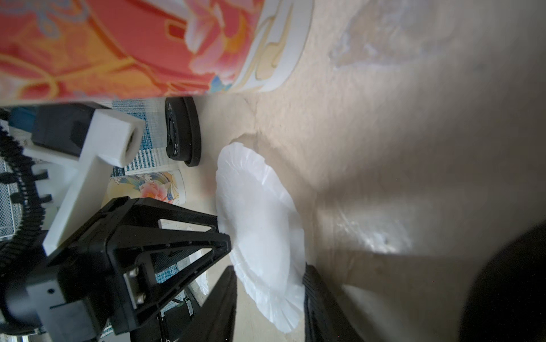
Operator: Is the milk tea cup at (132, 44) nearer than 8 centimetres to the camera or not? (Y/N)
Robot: Y.
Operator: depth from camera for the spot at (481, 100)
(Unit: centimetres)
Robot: 4.3
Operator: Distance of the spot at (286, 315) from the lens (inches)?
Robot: 4.8
